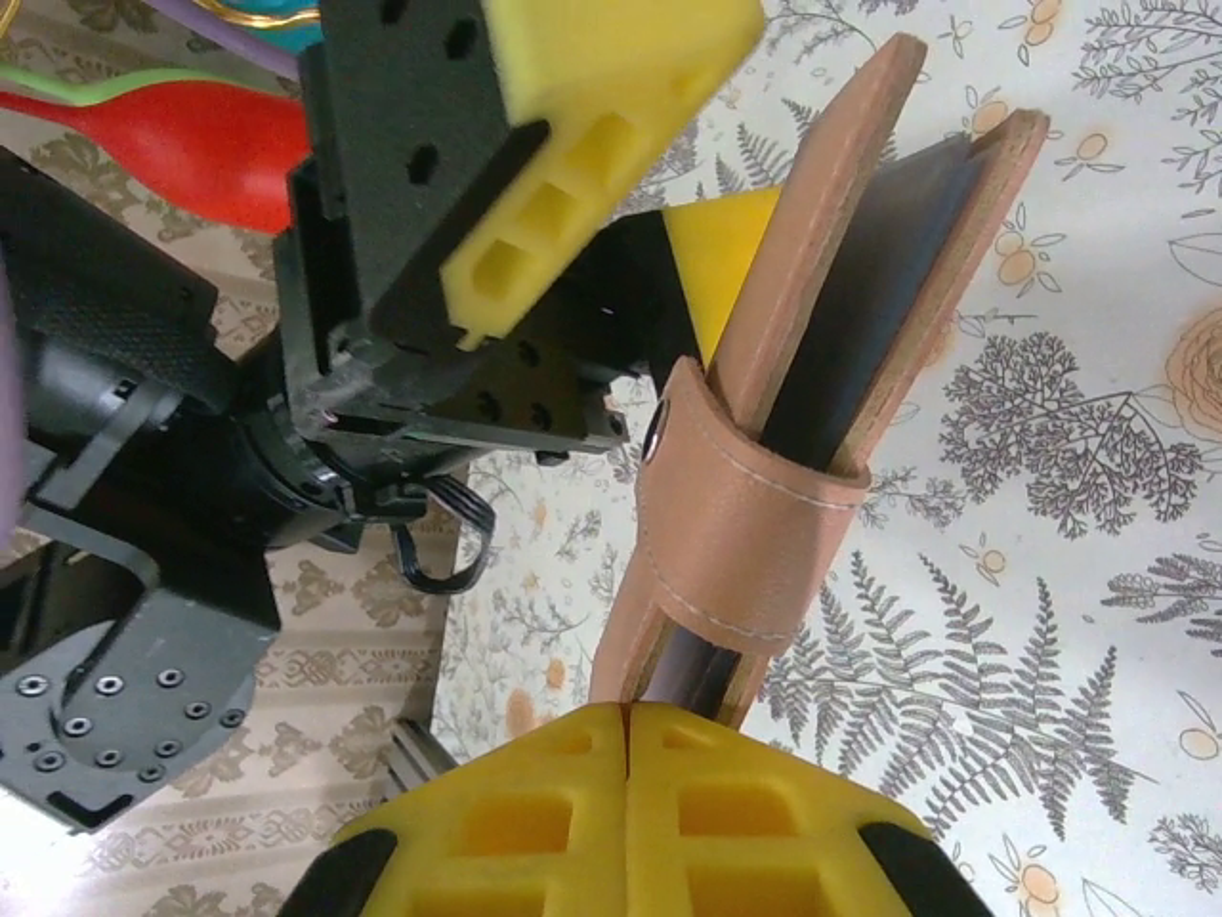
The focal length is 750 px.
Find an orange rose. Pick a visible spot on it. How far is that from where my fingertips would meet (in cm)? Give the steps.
Where the fingertips would meet: at (626, 742), depth ≈ 9.3 cm
Orange rose: at (1194, 363), depth ≈ 21.2 cm
Forward = object depth − fingertip depth = 21.2 − 9.3 = 11.9 cm
Right of the fingertips ≈ 16.5 cm
Down from the fingertips ≈ -6.3 cm
Distance = √(forward² + right² + down²) = √(11.9² + 16.5² + (-6.3)²) = 21.3 cm
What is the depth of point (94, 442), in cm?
17.2
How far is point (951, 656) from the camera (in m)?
0.262
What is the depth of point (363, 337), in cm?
11.3
